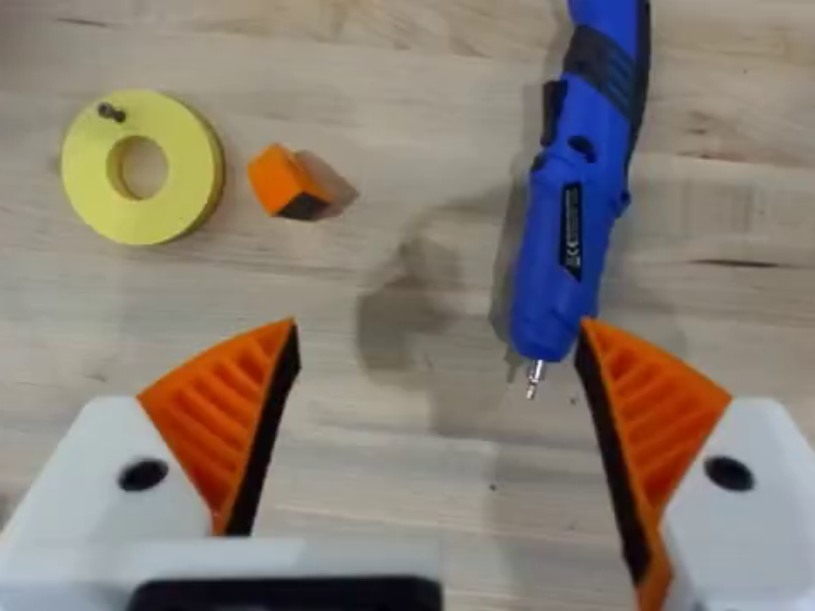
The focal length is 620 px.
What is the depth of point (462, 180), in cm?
37.0
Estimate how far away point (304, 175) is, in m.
0.324
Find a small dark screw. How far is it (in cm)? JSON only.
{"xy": [111, 112], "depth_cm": 35.1}
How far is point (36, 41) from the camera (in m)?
0.369
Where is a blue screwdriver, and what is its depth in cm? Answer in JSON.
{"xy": [593, 100], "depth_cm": 32.8}
